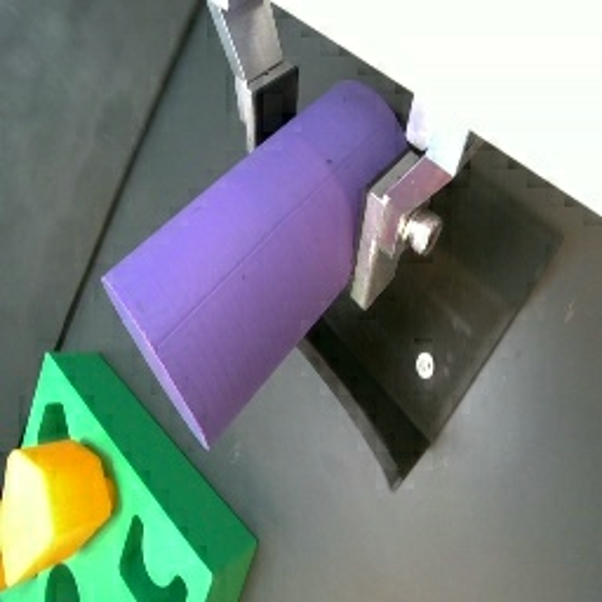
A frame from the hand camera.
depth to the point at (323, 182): 13.1cm.
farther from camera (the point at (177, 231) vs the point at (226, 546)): The point at (226, 546).
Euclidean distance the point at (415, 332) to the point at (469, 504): 7.7cm.
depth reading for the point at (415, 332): 21.7cm.
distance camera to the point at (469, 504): 20.2cm.
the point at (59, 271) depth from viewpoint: 38.4cm.
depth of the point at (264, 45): 14.9cm.
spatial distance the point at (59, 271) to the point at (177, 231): 33.7cm.
